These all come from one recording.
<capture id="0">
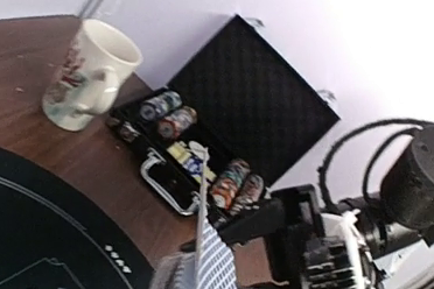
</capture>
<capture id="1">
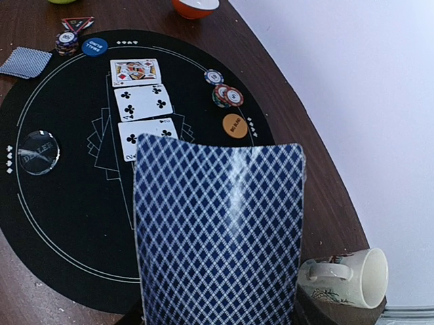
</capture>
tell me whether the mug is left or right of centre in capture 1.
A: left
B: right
B: right
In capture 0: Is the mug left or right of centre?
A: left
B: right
A: left
